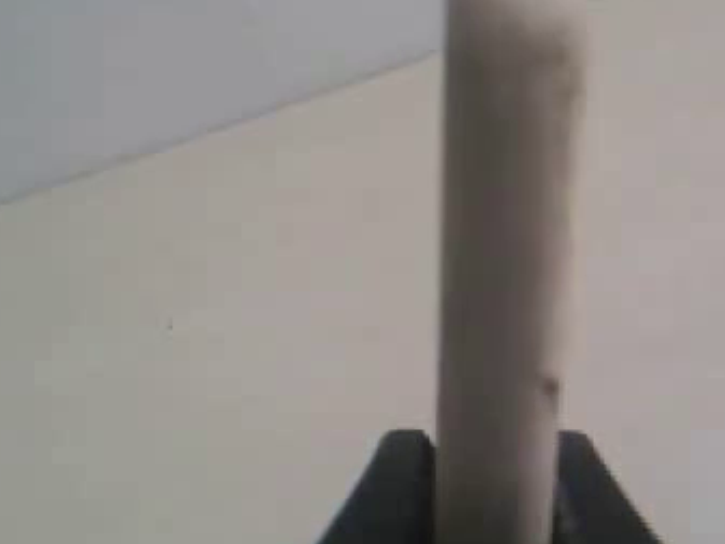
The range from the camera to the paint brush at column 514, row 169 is 78 millimeters.
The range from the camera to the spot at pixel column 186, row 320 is 384 millimeters.
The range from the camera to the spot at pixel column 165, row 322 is 389 millimeters.
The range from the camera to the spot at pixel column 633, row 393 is 290 millimeters.
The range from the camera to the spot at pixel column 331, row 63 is 456 millimeters.
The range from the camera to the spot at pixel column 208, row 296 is 390 millimeters.
